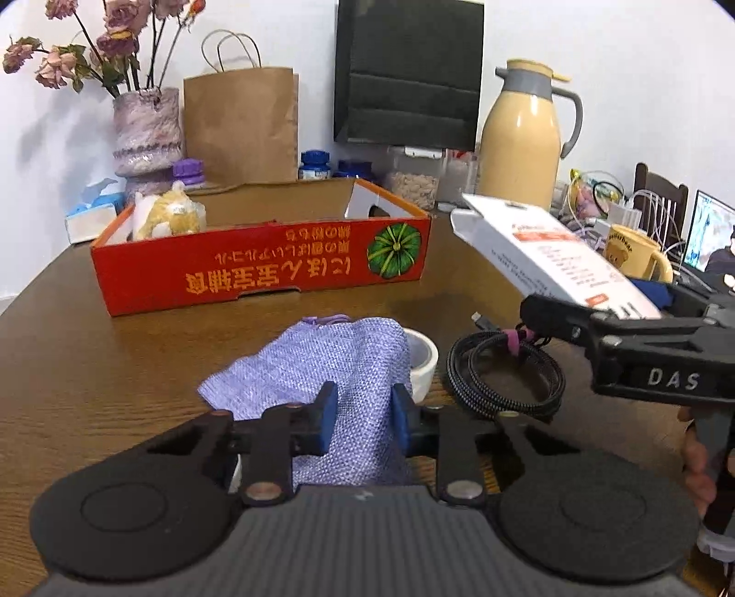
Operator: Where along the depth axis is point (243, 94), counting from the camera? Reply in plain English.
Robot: Looking through the camera, point (243, 94) is about 475mm away.
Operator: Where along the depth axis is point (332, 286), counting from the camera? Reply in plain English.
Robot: Looking through the camera, point (332, 286) is about 326mm away.
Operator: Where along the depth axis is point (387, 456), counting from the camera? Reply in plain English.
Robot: Looking through the camera, point (387, 456) is about 127mm away.
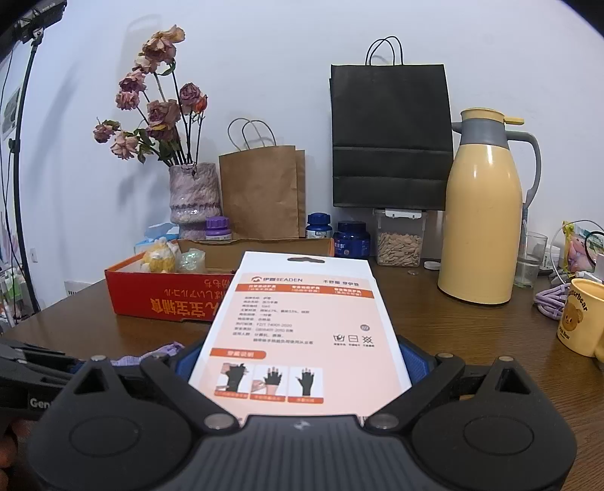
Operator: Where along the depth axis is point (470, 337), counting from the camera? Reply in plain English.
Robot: Looking through the camera, point (470, 337) is about 291mm away.
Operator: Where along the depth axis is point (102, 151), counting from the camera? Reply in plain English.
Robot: Looking through the camera, point (102, 151) is about 754mm away.
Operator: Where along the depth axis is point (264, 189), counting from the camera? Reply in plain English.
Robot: Looking through the camera, point (264, 189) is about 613mm away.
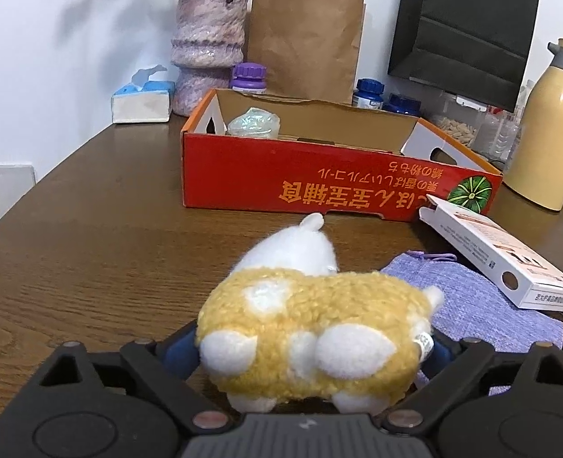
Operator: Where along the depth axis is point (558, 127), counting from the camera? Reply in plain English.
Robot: Looking through the camera, point (558, 127) is about 384mm away.
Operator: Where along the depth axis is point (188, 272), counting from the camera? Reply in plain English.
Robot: Looking through the camera, point (188, 272) is about 223mm away.
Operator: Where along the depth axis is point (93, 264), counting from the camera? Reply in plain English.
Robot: Looking through the camera, point (93, 264) is about 214mm away.
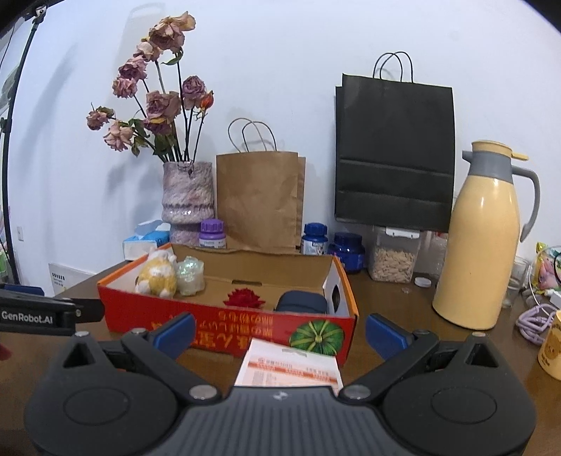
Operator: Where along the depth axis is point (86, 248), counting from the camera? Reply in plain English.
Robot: Looking through the camera, point (86, 248) is about 812mm away.
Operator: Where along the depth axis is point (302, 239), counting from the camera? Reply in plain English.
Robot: Looking through the camera, point (302, 239) is about 596mm away.
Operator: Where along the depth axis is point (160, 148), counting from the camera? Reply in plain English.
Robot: Looking through the camera, point (160, 148) is about 560mm away.
